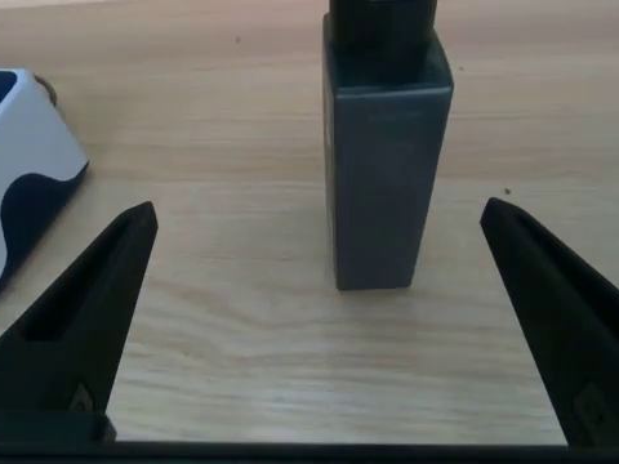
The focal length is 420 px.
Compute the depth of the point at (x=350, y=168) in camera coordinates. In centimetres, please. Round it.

14 cm

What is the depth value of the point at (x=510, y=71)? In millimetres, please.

316 mm

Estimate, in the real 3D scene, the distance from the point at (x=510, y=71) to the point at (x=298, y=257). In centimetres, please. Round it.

23 cm

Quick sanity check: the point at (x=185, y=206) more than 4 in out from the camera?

yes

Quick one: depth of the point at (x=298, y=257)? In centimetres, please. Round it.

21 cm

